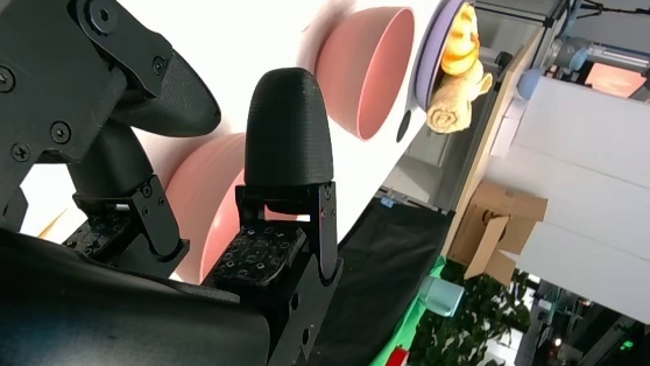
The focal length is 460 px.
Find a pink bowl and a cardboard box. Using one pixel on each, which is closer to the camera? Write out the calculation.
Pink bowl: pixel (364, 56), depth ≈ 37.3 cm
Cardboard box: pixel (501, 218), depth ≈ 199.2 cm
Comparison: 37.3 < 199.2
Closer: pink bowl
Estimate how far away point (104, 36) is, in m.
0.080
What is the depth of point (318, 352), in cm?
101.1
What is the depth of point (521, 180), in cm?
207.8
